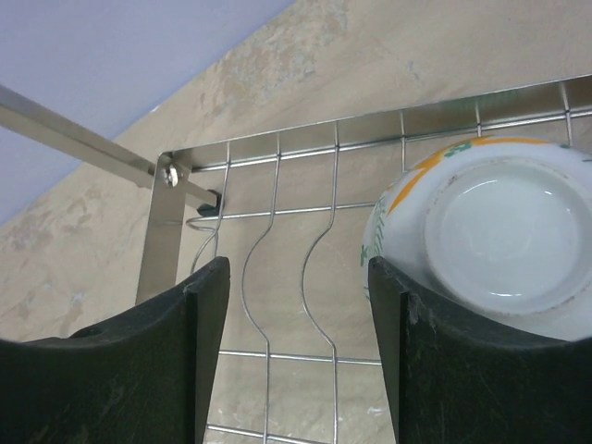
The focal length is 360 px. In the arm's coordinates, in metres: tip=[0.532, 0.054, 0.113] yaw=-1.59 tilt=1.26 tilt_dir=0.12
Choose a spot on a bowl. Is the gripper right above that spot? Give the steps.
Bowl: at (486, 222)
Going straight down, the gripper lands at: (359, 297)
Offset right in the picture: about 0.071 m
Offset up in the picture: about 0.006 m
Picture right, in the arm's axes = (cos(yaw), sin(yaw)) = (cos(-1.59), sin(-1.59)) = (-0.019, -1.000)
Picture up, in the arm's axes = (-sin(yaw), cos(yaw)) = (1.000, -0.019)
Move = offset right * picture right + offset up * picture up = 0.071 * (-0.019, -1.000) + 0.006 * (1.000, -0.019) = (0.005, -0.071) m
Target = tip + move = (0.532, 0.054) + (0.005, -0.071) = (0.537, -0.017) m
Length of the move = sqrt(0.005^2 + (-0.071)^2) = 0.071 m
Lined up (within 0.02 m)? 0.071 >= 0.02, so no
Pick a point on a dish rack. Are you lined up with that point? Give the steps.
Dish rack: at (299, 376)
Going straight down, the gripper lands at: (359, 297)
Offset right in the picture: about -0.044 m
Offset up in the picture: about -0.049 m
Picture right, in the arm's axes = (cos(yaw), sin(yaw)) = (cos(-1.59), sin(-1.59)) = (-0.019, -1.000)
Picture up, in the arm's axes = (-sin(yaw), cos(yaw)) = (1.000, -0.019)
Move = offset right * picture right + offset up * picture up = -0.044 * (-0.019, -1.000) + (-0.049) * (1.000, -0.019) = (-0.048, 0.045) m
Target = tip + move = (0.532, 0.054) + (-0.048, 0.045) = (0.484, 0.099) m
Length of the move = sqrt((-0.048)^2 + 0.045^2) = 0.066 m
Lined up (within 0.02 m)? 0.066 >= 0.02, so no
